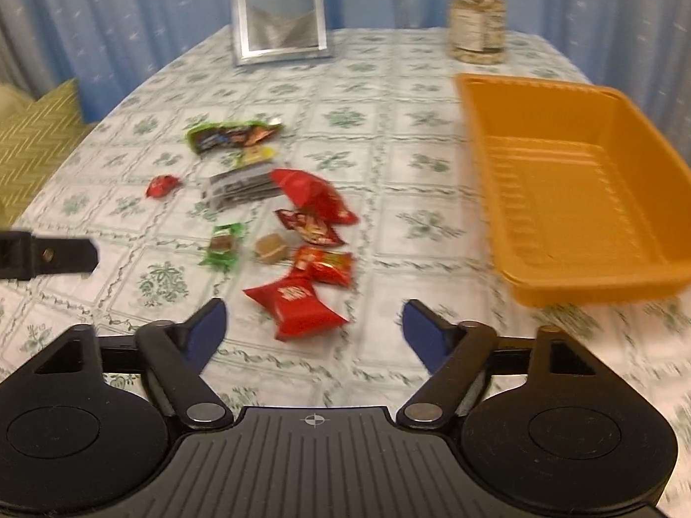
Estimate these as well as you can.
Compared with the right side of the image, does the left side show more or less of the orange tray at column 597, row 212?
less
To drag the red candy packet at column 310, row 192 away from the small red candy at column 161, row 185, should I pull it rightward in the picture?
yes
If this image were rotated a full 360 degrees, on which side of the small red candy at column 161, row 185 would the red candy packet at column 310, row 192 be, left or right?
right
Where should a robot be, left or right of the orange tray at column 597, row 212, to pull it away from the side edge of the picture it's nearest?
left
